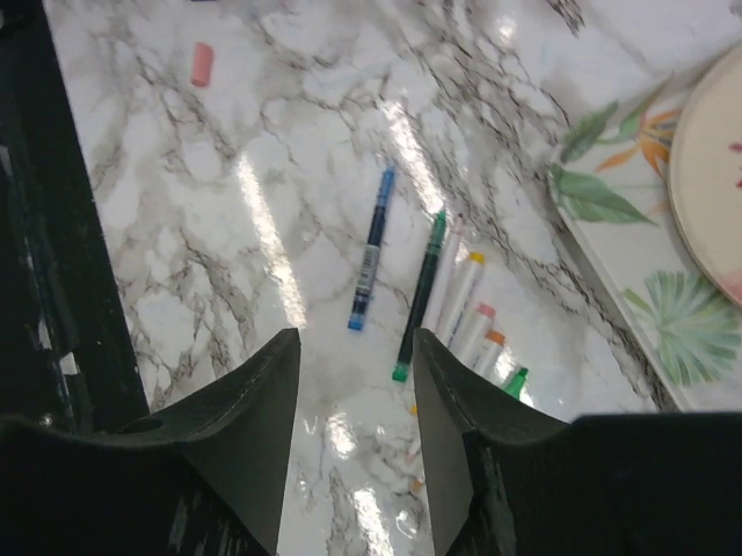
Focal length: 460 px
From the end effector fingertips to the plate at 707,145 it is 27 cm.
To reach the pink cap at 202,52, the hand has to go left.
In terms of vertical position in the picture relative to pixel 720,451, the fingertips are further up.
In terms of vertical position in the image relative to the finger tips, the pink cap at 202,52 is further up.
